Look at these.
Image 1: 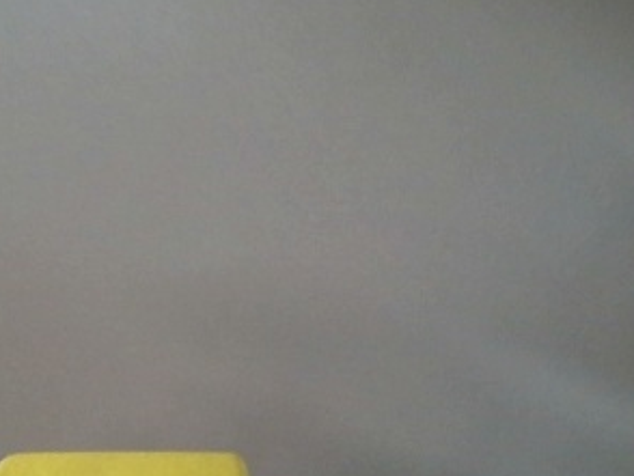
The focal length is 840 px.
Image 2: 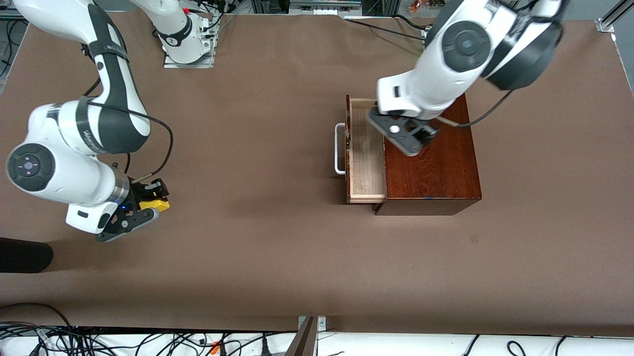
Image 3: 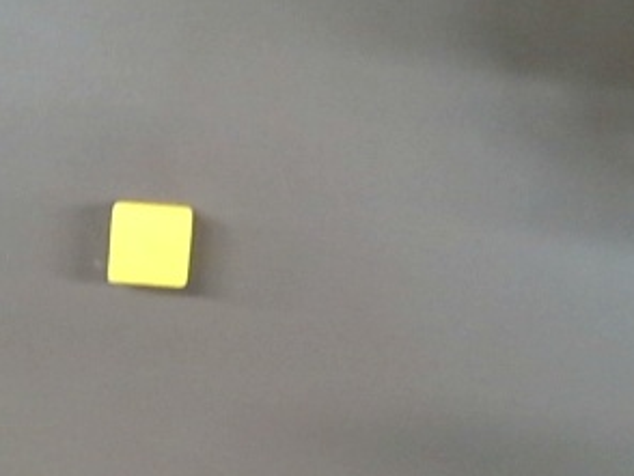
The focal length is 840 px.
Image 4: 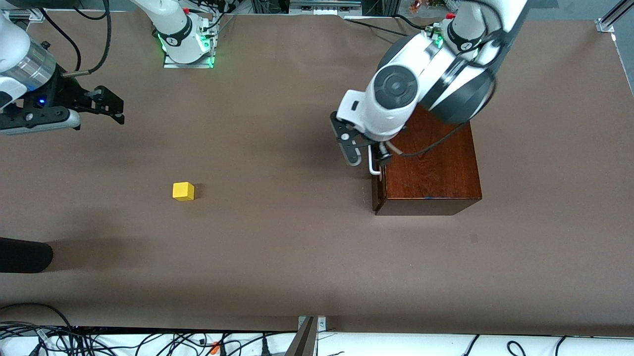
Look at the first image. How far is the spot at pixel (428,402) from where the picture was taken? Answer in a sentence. Measured from the camera, the spot at pixel (428,402) is 15.5 in away.
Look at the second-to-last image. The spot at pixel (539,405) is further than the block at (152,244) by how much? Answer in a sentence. Taking the block at (152,244) as the reference, the spot at pixel (539,405) is farther away by 3.8 in.
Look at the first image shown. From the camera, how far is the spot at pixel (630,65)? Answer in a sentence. From where the picture was taken, the spot at pixel (630,65) is about 15.0 in away.
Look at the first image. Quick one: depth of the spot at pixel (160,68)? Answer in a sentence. Looking through the camera, the spot at pixel (160,68) is about 14.0 in away.
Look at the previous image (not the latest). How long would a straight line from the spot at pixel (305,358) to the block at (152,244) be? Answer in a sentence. As the crow flies, the spot at pixel (305,358) to the block at (152,244) is 5.5 in.
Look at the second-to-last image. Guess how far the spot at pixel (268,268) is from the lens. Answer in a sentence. The estimated depth of the spot at pixel (268,268) from the camera is 22.5 in.
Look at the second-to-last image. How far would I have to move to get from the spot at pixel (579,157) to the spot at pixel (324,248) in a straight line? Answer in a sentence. The real-world distance between the spot at pixel (579,157) and the spot at pixel (324,248) is approximately 7.1 in.
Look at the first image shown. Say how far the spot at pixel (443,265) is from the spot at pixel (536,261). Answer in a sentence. Measured in 3D, the distance from the spot at pixel (443,265) to the spot at pixel (536,261) is 1.6 in.
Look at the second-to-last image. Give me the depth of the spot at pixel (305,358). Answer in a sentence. Relative to the camera, the spot at pixel (305,358) sits at a depth of 22.9 in.
